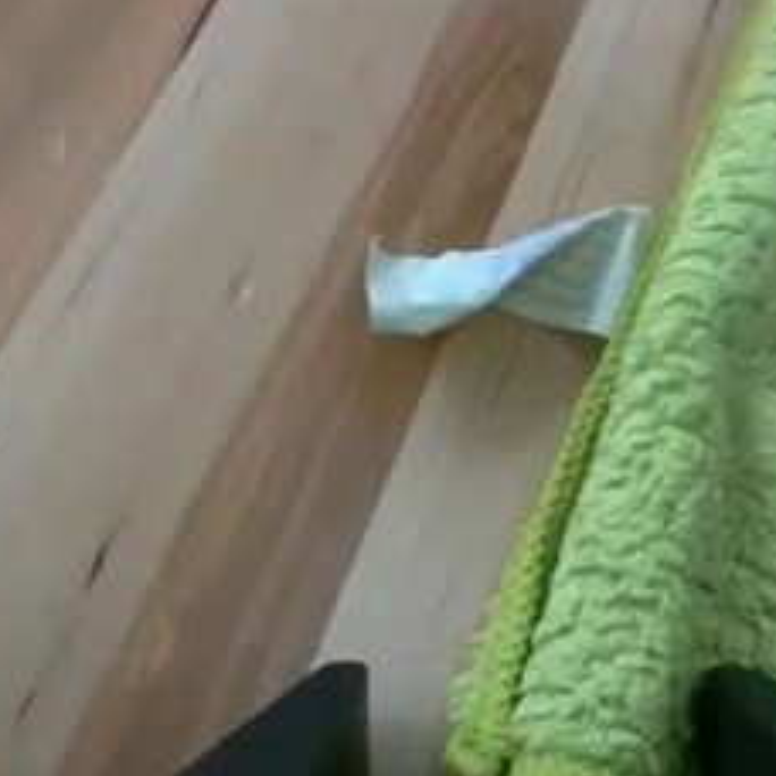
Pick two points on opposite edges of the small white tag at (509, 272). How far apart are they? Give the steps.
Actual span ≈ 3.2 cm
Edge pixels: (365, 272), (634, 272)
Apparent span = 634 − 365 = 269 px
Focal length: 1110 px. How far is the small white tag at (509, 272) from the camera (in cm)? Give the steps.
Distance from the camera = focal length × actual span ÷ apparent span = 1110 × 3.2 ÷ 269 = 13.2 cm
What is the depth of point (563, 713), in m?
0.104
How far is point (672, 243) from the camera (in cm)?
12.7
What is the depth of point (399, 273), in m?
0.130
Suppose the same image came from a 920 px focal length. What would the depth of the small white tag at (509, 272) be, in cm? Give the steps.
Distance from the camera = focal length × actual span ÷ apparent span = 920 × 3.2 ÷ 269 = 10.9 cm
